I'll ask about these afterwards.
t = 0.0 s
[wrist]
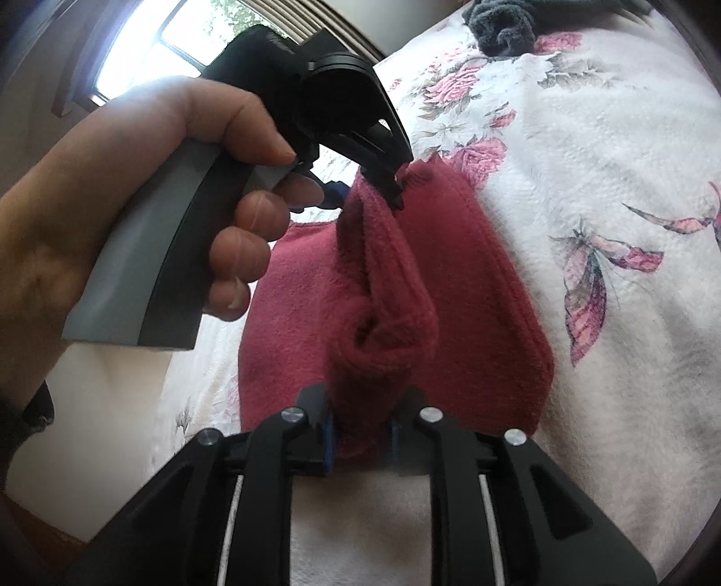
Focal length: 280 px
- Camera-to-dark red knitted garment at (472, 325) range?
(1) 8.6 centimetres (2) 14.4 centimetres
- 2
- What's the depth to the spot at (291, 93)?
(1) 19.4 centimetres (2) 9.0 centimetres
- 2
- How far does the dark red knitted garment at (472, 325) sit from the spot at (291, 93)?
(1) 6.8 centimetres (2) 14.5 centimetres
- 2
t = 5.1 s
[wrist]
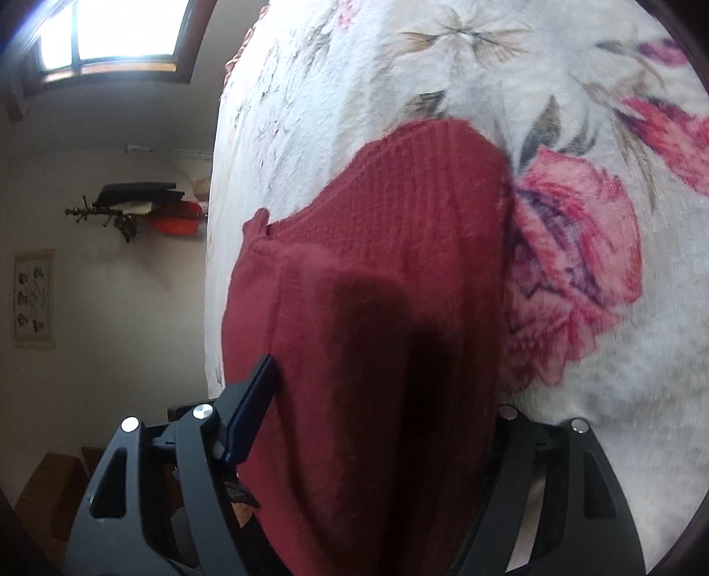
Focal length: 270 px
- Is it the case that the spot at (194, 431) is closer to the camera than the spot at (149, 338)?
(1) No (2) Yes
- 2
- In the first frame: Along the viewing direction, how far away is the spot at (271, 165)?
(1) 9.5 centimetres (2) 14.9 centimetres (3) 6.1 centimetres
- 1
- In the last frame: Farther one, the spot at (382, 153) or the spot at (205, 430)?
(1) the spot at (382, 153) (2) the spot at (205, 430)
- 1
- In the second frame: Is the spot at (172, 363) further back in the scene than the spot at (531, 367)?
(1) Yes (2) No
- 1
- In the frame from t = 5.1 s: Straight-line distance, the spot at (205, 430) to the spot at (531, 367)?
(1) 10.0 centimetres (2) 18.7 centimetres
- 1
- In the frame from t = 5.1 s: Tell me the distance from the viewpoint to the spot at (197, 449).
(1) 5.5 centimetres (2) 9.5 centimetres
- 1
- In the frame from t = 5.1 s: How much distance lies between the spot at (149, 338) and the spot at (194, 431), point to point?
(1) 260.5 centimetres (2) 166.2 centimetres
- 1
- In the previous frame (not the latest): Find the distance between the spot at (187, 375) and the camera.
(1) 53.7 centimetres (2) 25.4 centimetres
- 1
